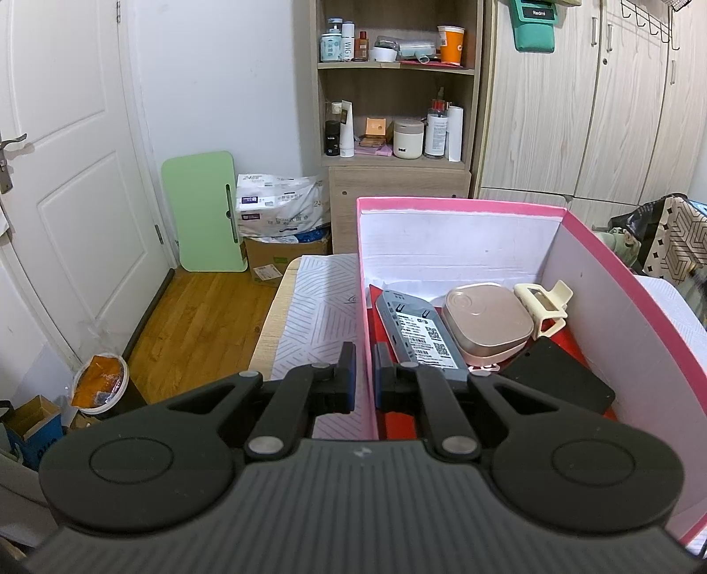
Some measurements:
How far does the camera sit from the spot at pixel (409, 169)? -> Depth: 1.028 metres.
Looking at this photo, is the rose-gold compact farther from the camera than the spot at pixel (295, 281)? -> nope
